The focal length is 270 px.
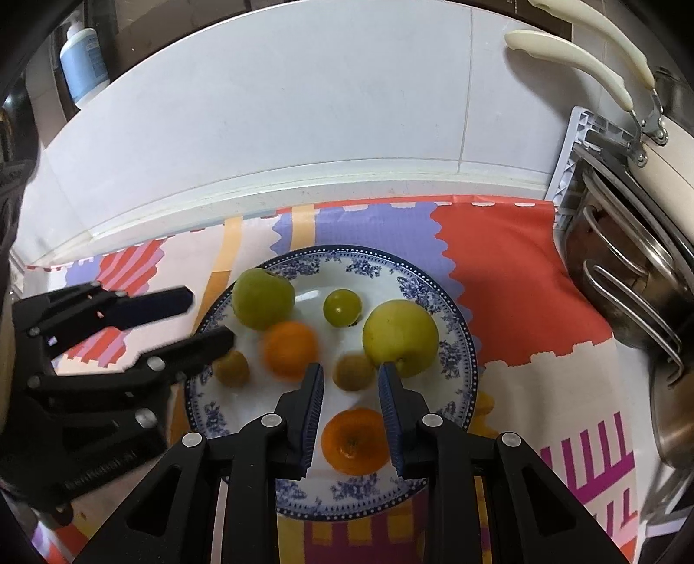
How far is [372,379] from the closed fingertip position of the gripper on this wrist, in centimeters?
5.4

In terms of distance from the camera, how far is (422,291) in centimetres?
21.0

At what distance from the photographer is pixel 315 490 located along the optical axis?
5.16 inches

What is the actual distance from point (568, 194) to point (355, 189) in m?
0.256

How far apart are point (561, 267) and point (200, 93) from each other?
41.8 centimetres

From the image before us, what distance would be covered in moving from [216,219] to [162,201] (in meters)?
0.093

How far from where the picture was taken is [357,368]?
0.575 ft

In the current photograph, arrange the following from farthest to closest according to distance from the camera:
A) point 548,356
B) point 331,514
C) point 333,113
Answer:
point 333,113
point 548,356
point 331,514

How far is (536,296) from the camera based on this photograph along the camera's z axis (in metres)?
0.208

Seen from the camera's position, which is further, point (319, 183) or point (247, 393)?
point (319, 183)

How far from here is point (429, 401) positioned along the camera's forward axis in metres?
0.161

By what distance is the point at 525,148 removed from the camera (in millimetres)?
225

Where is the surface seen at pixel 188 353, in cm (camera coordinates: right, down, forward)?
(-7.7, 2.6, 10.8)

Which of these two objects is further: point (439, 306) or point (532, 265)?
point (532, 265)

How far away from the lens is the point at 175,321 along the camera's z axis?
22.5 cm

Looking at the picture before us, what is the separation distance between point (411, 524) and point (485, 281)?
20.7 centimetres

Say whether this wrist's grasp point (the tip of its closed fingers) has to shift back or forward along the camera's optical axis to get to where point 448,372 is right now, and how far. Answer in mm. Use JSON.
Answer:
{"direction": "forward", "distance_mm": 42}

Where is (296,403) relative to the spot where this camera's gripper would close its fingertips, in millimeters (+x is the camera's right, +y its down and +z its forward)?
(-21, 1, -40)

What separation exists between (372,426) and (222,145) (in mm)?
296

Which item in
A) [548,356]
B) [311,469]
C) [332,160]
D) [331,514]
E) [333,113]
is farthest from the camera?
[332,160]

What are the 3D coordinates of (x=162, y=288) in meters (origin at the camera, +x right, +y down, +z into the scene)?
(-0.219, -0.011, 0.254)

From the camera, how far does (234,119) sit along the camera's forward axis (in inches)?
8.24

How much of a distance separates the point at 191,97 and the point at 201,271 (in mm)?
195

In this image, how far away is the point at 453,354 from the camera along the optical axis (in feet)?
0.580

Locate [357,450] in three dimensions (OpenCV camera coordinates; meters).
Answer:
(0.003, 0.080, 0.124)

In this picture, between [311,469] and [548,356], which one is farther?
[548,356]

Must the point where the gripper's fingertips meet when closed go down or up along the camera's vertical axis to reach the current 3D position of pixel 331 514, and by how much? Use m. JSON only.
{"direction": "down", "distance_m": 0.090}
